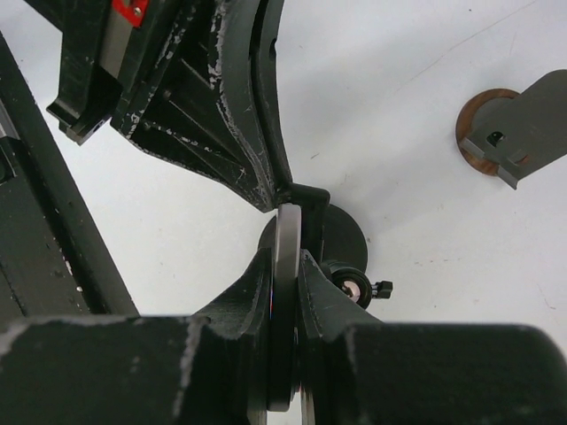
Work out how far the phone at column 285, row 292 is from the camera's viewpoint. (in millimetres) about 110 millimetres
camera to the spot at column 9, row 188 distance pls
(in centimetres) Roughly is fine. about 35 centimetres
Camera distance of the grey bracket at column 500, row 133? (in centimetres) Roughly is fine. about 32 centimetres
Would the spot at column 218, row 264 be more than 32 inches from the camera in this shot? no
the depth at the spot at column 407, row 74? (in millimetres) about 369 millimetres
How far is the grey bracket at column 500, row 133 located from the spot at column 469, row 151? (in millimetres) about 31 millimetres
